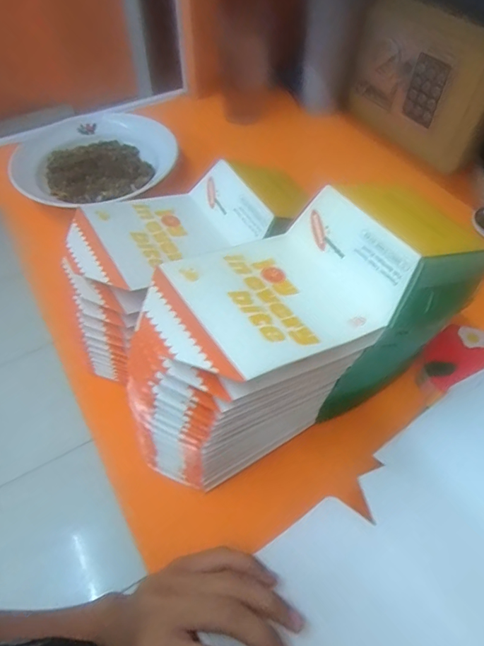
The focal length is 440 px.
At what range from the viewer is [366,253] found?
0.290m

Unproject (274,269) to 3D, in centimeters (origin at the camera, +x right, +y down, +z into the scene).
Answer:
(2.3, -3.8, 30.9)

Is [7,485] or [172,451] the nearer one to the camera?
[172,451]

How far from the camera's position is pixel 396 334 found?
30.0 cm

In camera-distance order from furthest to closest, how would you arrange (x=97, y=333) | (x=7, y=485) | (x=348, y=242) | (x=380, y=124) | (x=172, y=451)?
1. (x=7, y=485)
2. (x=380, y=124)
3. (x=97, y=333)
4. (x=172, y=451)
5. (x=348, y=242)

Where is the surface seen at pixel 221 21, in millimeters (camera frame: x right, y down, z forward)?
(-28, -411, 592)

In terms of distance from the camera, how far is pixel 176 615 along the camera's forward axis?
252 millimetres

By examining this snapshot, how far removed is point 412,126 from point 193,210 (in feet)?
1.203

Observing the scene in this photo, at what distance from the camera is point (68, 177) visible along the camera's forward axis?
0.574 meters

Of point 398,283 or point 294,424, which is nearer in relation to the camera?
point 398,283

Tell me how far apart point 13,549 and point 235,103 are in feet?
3.849

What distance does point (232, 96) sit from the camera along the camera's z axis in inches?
25.16

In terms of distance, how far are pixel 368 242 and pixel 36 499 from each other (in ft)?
3.927

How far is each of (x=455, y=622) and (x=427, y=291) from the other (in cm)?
21.4

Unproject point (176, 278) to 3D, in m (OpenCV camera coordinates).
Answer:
(-0.042, -0.029, 0.281)

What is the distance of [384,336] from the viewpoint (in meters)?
0.292

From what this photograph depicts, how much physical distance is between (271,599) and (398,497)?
12.8 centimetres

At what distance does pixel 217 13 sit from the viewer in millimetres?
592

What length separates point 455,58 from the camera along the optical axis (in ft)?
1.680

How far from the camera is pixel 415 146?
595mm

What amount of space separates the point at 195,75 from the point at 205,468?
60.7 centimetres

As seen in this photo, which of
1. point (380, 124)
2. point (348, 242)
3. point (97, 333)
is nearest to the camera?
point (348, 242)

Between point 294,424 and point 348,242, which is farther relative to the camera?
point 294,424
